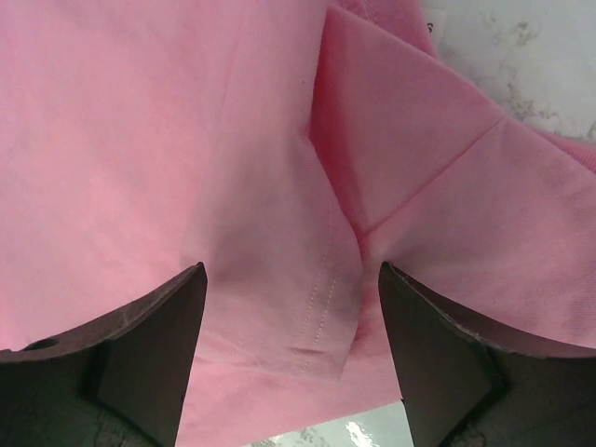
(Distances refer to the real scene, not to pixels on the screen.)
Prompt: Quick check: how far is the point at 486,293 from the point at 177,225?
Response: Roughly 5.8 inches.

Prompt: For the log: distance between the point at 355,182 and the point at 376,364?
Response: Roughly 3.5 inches.

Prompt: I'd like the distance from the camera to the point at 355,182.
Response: Roughly 5.5 inches.

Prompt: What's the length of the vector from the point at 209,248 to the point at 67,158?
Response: Roughly 4.5 inches.

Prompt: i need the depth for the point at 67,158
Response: Roughly 8.2 inches.

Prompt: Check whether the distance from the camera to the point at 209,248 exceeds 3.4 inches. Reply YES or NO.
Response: YES.

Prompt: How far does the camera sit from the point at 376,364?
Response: Roughly 6.8 inches.

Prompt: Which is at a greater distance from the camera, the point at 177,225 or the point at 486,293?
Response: The point at 177,225.

